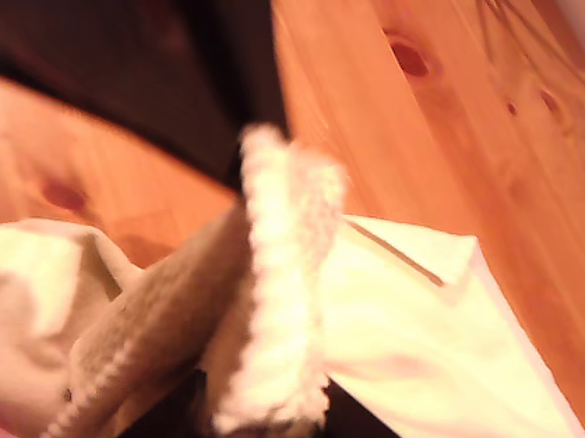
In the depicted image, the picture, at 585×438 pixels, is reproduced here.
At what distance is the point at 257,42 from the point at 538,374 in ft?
1.380

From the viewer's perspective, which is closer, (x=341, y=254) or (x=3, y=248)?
(x=3, y=248)

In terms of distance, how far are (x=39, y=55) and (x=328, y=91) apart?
0.436 m

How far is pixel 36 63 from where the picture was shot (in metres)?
0.095

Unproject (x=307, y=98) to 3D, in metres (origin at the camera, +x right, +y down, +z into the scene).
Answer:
(0.012, -0.095, 0.507)

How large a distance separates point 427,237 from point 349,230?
6.0 cm

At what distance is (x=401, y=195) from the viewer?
0.502 meters

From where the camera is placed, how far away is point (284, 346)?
10.2cm

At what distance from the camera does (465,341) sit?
463 mm

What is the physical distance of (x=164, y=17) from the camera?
5.05 inches

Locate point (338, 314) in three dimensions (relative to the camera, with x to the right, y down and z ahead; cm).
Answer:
(3.1, 6.5, 43.3)

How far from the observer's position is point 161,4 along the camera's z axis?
0.418 ft

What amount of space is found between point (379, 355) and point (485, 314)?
98mm

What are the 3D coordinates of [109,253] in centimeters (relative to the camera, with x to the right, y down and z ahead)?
(-11.3, 2.1, 38.7)

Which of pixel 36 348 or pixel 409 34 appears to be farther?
pixel 409 34

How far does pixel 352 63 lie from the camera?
541 mm

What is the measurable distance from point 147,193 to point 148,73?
0.312m

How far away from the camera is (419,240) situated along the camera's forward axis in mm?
473

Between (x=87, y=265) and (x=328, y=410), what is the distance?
0.993 feet

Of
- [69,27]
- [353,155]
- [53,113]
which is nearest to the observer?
[69,27]

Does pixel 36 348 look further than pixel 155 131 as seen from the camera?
Yes

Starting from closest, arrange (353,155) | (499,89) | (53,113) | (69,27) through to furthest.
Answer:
(69,27) < (53,113) < (353,155) < (499,89)

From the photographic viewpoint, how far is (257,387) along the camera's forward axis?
100mm
